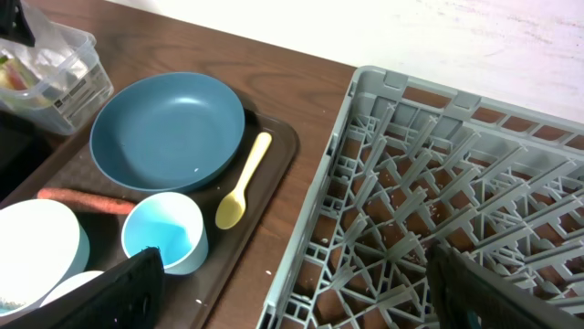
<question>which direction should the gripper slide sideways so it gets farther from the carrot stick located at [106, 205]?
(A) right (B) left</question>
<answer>(A)</answer>
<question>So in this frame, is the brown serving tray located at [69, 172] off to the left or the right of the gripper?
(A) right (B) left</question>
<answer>(B)</answer>
